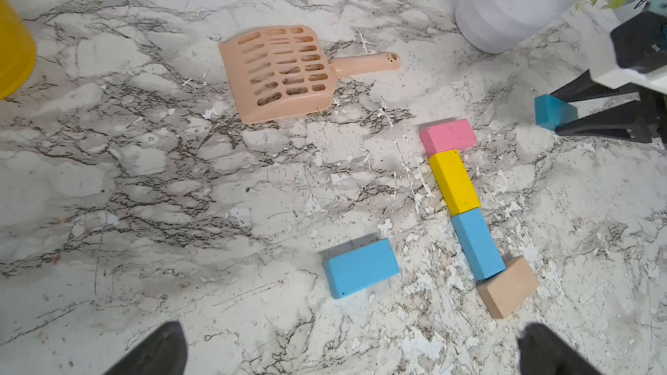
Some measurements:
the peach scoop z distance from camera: 12 inches
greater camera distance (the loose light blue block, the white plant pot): The white plant pot
